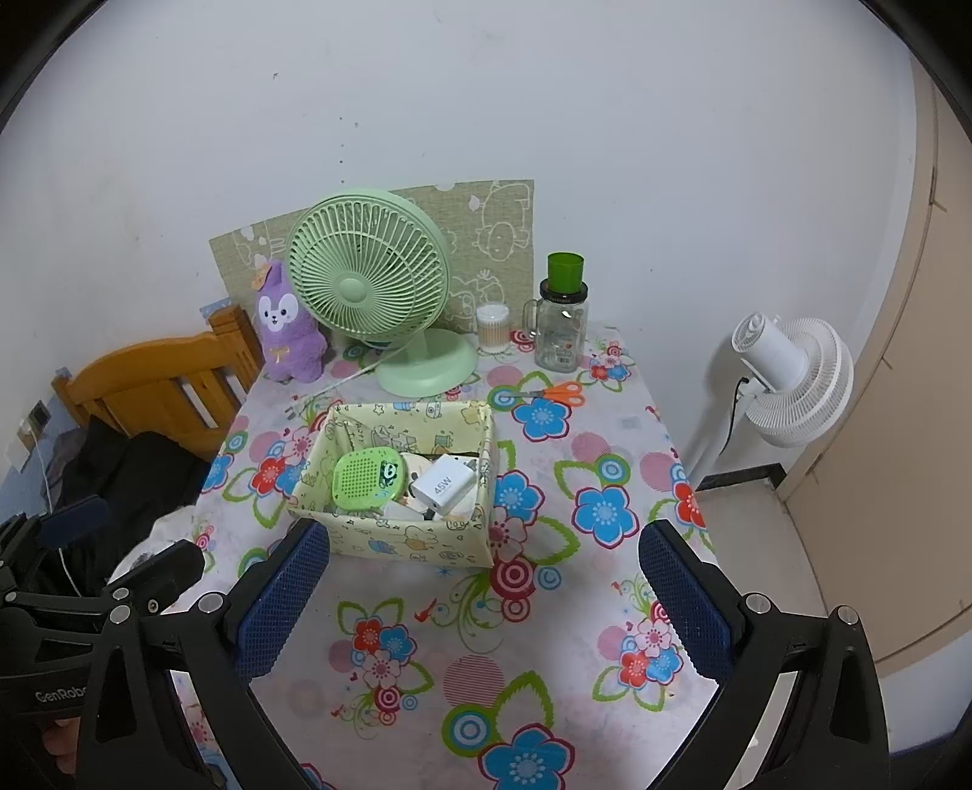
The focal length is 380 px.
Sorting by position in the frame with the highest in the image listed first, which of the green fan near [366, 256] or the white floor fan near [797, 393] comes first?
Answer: the green fan
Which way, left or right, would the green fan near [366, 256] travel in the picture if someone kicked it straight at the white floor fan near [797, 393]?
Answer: right
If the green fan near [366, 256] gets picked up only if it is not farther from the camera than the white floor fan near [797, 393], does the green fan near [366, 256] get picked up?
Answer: yes
